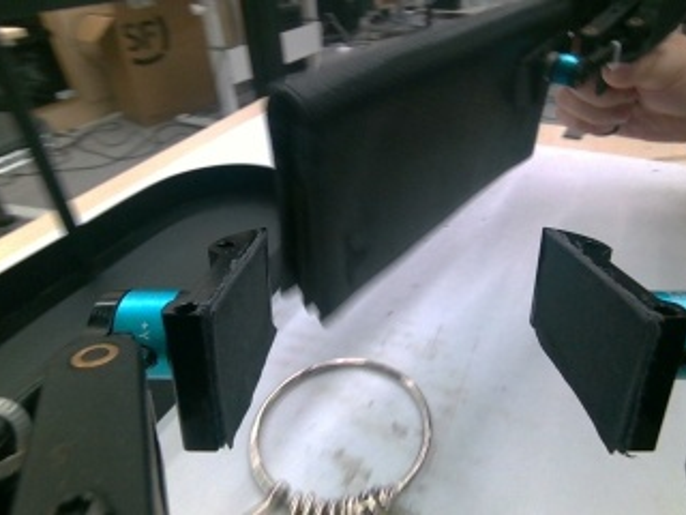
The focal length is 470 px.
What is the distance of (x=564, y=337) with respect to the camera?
0.093m

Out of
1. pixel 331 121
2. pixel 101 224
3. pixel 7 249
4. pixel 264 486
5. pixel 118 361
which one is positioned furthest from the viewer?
pixel 7 249

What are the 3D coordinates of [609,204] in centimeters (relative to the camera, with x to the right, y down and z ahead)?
(22.7, -4.5, 38.4)

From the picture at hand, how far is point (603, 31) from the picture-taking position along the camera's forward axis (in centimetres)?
23.3

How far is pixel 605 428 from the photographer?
0.262ft

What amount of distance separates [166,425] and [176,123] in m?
2.478

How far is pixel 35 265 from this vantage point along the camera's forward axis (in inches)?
12.65

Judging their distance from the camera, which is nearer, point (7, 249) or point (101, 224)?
point (101, 224)

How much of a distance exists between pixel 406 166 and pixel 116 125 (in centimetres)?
268.7

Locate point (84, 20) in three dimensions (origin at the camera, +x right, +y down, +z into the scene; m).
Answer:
(-1.239, -1.140, 2.256)

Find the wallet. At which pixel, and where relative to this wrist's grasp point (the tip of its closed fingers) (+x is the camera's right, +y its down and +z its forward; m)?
(412,138), offset (0.013, -0.054, 0.074)

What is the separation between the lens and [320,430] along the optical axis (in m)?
0.230

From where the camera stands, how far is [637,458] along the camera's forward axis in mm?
205

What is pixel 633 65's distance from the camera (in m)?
0.265

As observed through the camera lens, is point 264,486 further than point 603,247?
Yes

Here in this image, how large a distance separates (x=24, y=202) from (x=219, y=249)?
211.8 cm

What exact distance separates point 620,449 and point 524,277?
0.825ft

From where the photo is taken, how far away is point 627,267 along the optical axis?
0.316 metres

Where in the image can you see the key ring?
[341,425]
